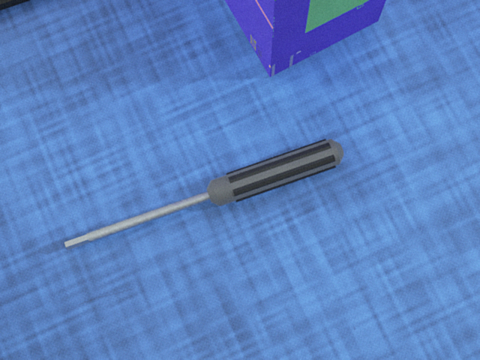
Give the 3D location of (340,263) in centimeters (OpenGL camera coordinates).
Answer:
(4.2, -3.5, -31.2)

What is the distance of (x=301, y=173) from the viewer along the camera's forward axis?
31.1cm

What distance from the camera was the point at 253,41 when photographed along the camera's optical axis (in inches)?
12.77

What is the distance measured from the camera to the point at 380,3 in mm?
315

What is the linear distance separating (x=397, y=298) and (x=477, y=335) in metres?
0.035

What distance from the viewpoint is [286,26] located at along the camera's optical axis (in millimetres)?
286

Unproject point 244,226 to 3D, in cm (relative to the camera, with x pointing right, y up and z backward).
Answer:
(0.2, -2.0, -31.6)

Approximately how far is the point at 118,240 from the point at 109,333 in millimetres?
39

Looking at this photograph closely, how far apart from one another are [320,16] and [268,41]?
23 mm

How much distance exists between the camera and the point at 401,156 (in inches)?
12.66

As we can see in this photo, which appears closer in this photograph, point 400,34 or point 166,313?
point 166,313

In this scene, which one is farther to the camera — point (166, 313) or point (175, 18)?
point (175, 18)

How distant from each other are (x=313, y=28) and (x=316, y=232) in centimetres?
8.5

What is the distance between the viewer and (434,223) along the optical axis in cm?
31.5

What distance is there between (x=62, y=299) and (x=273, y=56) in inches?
5.28

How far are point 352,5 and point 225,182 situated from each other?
89 mm

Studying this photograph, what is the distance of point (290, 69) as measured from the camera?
13.06 inches

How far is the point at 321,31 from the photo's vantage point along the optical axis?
0.311 metres

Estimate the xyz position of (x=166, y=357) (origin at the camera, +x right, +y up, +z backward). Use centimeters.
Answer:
(-3.0, -7.3, -30.4)

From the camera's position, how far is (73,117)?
328 mm
